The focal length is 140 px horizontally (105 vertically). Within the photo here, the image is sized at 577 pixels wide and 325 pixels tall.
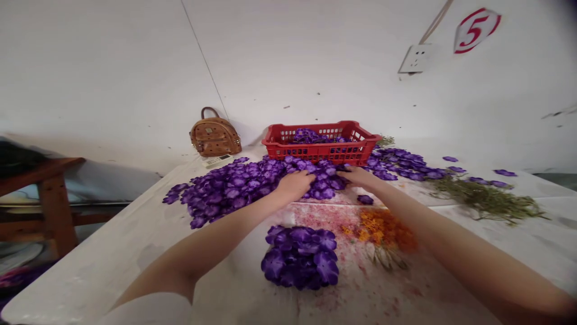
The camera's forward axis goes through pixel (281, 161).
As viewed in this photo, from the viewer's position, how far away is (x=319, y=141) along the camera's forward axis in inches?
21.30

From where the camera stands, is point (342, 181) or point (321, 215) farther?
point (342, 181)

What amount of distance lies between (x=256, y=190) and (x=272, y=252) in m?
0.20

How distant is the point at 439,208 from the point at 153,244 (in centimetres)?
67.1

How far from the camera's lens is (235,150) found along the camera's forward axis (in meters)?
0.65

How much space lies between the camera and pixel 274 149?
46.2 cm

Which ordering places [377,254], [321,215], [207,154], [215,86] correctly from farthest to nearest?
1. [207,154]
2. [215,86]
3. [321,215]
4. [377,254]

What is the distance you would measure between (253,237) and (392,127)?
767 millimetres

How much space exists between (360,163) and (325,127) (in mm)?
274

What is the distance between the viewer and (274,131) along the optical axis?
637mm

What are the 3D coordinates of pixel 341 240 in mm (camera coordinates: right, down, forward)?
(123, 216, 288)

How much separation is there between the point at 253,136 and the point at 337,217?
57.6 cm

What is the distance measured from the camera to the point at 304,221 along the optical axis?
1.079 feet

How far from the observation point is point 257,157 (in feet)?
2.09

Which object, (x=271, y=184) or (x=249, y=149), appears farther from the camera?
(x=249, y=149)

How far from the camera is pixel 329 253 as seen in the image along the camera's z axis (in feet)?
0.87

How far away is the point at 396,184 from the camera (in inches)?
16.36

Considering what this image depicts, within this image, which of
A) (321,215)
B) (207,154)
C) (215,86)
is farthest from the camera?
(207,154)

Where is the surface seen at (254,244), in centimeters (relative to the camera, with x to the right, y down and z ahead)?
(-5.7, 23.1, 29.4)

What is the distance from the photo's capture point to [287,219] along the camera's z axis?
0.34 metres

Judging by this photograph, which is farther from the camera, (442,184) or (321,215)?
(442,184)

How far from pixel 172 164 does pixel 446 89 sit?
1.41m

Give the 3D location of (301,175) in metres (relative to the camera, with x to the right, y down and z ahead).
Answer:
(0.052, 0.051, 0.369)
